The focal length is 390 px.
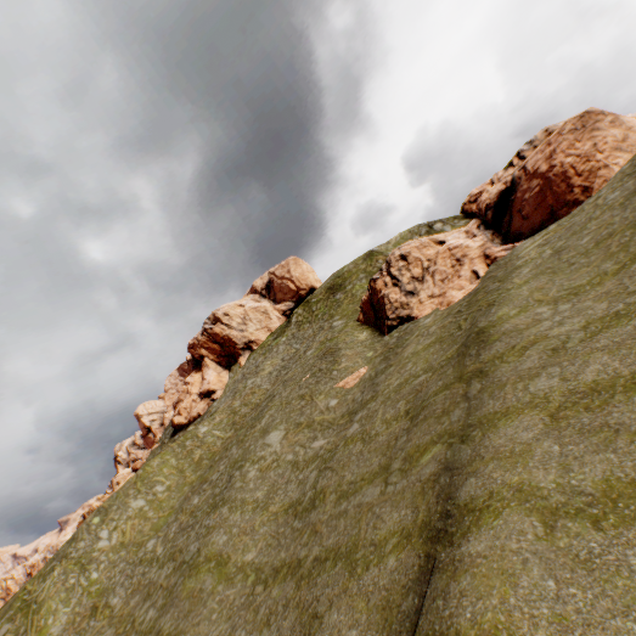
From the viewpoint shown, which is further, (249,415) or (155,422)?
(155,422)

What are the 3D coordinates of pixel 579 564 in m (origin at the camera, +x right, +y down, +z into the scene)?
(4.12, 3.92, 6.06)

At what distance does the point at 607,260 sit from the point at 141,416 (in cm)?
7566

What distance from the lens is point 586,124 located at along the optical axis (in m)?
24.4

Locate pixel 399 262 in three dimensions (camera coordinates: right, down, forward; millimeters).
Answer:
(7274, -4902, 35559)

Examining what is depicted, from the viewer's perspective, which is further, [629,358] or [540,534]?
[629,358]

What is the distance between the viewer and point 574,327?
1236 centimetres

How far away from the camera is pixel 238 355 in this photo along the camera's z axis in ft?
211

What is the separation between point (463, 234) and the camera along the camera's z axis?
107ft

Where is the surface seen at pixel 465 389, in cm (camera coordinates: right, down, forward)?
(518, 259, 1378)

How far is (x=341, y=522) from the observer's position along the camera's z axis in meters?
13.5

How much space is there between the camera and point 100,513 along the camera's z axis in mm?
30534

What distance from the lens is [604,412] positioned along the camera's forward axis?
28.2 feet

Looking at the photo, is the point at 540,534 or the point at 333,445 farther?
the point at 333,445

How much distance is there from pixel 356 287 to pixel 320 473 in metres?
35.3

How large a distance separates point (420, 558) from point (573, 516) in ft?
11.8

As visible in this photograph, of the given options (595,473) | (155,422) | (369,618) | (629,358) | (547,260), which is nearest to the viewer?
(595,473)

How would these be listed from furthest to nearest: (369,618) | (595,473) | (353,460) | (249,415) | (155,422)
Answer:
(155,422), (249,415), (353,460), (369,618), (595,473)

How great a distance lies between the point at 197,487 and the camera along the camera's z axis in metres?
29.7

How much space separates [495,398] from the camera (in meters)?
12.0

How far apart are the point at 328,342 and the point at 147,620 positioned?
2604 centimetres

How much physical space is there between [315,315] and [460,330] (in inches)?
1374

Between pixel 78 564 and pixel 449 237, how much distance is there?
37.8 m
